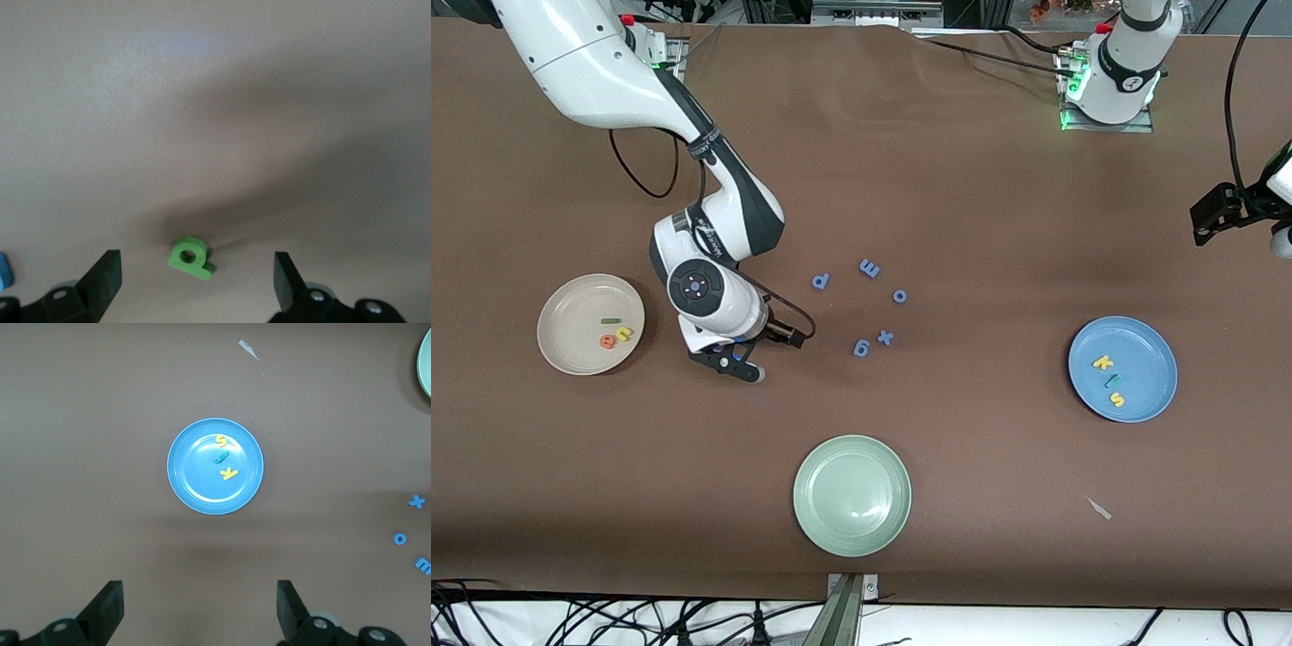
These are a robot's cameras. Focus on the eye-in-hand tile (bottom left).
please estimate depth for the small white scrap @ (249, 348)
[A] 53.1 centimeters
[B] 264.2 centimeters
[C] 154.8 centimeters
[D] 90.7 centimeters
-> [A]
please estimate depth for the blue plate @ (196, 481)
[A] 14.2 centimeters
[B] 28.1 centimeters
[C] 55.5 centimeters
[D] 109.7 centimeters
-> [C]
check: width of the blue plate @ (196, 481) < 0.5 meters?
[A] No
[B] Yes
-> [B]
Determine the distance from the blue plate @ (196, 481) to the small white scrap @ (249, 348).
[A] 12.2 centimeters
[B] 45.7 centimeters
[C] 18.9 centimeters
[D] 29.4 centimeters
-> [D]
